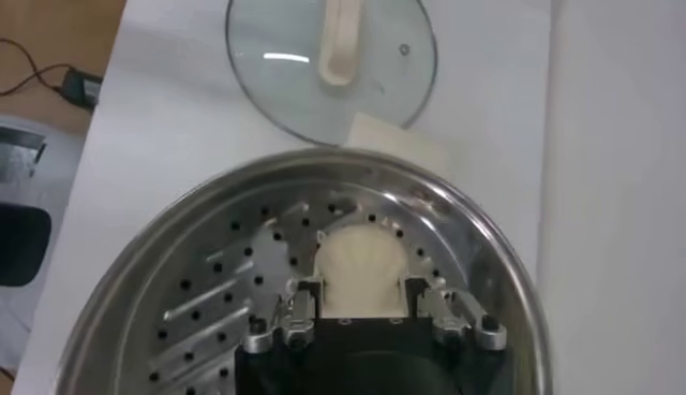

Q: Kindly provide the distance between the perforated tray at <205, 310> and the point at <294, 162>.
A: The distance is about 5.1in.
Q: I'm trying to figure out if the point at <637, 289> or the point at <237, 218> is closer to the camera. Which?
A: The point at <237, 218> is closer.
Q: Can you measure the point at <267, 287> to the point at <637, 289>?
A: Looks like 20.3in.
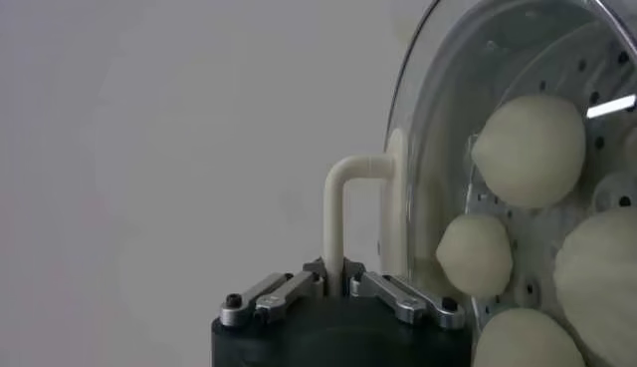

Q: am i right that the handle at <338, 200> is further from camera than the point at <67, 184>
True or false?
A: False
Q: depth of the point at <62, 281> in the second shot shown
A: It's roughly 19.8in from the lens.
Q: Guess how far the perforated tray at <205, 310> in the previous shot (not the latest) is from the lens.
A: The depth is 10.0in.
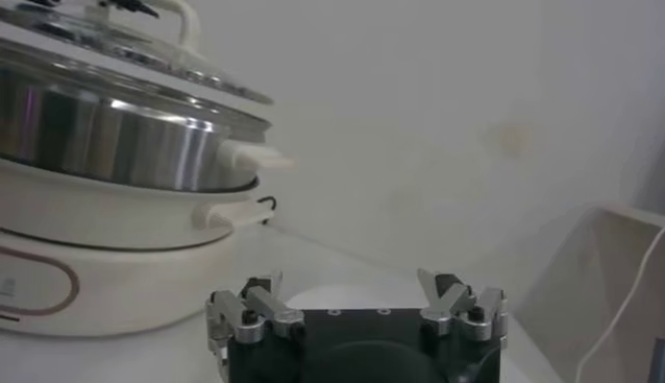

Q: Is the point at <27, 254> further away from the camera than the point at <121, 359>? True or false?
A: False
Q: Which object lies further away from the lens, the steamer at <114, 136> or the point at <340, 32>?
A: The point at <340, 32> is further.
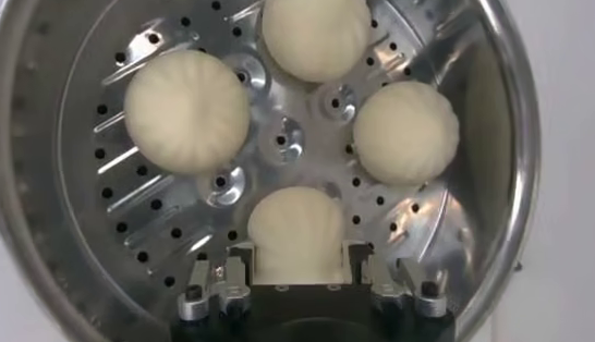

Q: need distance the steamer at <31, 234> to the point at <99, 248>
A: 2.6in or so.
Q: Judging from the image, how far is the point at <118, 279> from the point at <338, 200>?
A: It's about 5.9in.
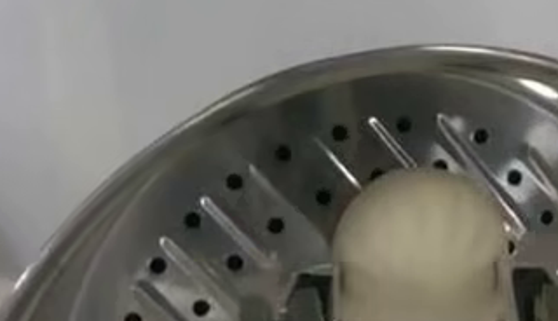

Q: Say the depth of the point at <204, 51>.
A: The depth is 15.1in.
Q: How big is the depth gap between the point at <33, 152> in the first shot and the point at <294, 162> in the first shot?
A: The point at <33, 152> in the first shot is farther by 23.2in.
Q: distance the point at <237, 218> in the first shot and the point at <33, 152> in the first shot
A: About 33.0in, straight-line.
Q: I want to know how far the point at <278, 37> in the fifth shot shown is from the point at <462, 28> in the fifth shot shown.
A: 5.0in or so.
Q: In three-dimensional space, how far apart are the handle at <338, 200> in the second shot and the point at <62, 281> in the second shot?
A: About 20.1in.
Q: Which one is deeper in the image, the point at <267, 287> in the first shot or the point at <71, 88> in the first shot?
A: I'd go with the point at <71, 88> in the first shot.
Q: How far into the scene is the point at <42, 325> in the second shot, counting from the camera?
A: That's 19.6in.
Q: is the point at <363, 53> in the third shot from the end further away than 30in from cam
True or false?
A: False
